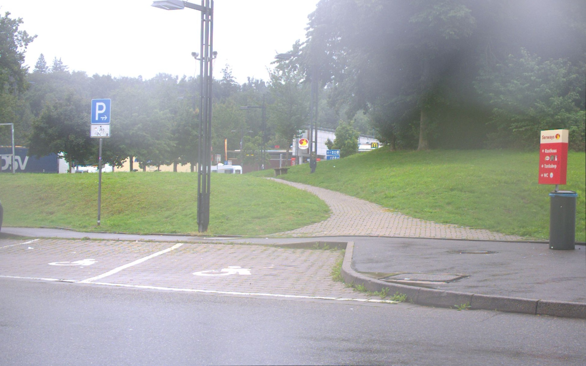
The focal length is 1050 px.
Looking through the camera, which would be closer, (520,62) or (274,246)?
(274,246)

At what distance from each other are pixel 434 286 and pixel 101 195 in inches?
728

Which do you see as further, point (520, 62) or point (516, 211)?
point (520, 62)

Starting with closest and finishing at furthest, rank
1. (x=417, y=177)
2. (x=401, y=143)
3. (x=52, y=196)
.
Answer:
(x=52, y=196) < (x=417, y=177) < (x=401, y=143)

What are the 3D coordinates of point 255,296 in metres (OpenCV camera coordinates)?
(-0.44, 1.45, 12.96)

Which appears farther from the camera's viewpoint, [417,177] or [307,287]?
[417,177]

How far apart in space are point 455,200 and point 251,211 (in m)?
5.62

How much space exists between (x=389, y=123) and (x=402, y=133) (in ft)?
2.73

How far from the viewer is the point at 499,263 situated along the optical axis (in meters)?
15.0

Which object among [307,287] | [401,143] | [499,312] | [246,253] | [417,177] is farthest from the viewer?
[401,143]

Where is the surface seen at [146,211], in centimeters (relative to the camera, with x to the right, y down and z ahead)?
(-380, 84, 2744)

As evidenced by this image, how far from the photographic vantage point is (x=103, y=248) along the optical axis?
20.5 m

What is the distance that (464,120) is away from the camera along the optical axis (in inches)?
1959

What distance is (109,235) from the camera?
76.4ft

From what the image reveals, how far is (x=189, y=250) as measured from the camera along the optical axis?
19620 mm

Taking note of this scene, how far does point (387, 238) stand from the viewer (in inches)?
783

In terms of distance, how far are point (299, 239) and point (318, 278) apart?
19.7 ft

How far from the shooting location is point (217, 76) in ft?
76.6

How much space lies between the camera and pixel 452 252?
16.8 meters

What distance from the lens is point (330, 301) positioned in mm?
12400

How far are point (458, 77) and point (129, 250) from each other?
2820cm

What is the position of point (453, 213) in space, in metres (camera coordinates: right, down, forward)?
(3.98, 0.84, 25.53)

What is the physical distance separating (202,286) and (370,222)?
1019cm
